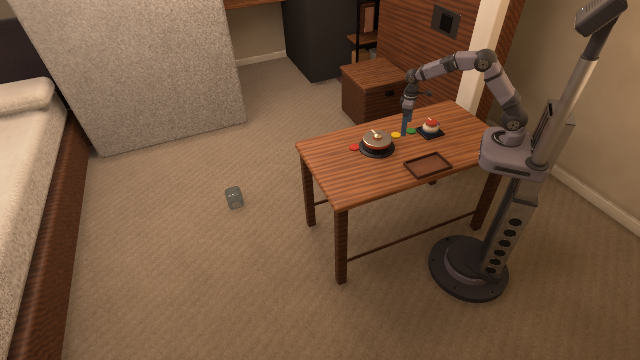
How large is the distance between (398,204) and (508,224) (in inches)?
39.30

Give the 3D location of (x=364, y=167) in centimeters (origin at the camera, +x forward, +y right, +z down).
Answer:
(190.8, 24.4, -6.8)

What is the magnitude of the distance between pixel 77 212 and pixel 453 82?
3.038 metres

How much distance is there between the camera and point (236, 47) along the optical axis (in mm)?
4671

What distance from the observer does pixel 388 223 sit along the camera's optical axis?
8.417 ft

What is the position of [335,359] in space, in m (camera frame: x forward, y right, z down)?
(1.880, 0.084, 0.969)

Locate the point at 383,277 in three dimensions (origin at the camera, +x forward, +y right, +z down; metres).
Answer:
(2.236, 0.408, 0.626)

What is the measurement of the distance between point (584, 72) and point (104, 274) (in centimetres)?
279.0

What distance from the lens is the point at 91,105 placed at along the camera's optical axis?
2.951m

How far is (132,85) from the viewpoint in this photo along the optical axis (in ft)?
9.771

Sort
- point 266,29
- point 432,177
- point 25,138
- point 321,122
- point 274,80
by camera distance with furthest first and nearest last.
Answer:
point 266,29 > point 274,80 > point 321,122 > point 25,138 > point 432,177

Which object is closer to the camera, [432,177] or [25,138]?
[432,177]

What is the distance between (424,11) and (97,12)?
8.196 ft

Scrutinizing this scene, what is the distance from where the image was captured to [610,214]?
2.517m

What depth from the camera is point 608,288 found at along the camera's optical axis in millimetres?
2118

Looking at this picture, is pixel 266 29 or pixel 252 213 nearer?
pixel 252 213

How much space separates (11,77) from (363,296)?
3.363 meters

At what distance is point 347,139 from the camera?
2.106m

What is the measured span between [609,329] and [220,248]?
7.862 feet

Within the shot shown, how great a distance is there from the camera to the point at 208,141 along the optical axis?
134.94 inches

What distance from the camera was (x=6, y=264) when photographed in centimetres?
173.7

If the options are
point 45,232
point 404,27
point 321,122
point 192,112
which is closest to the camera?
point 45,232

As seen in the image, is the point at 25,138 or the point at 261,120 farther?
the point at 261,120
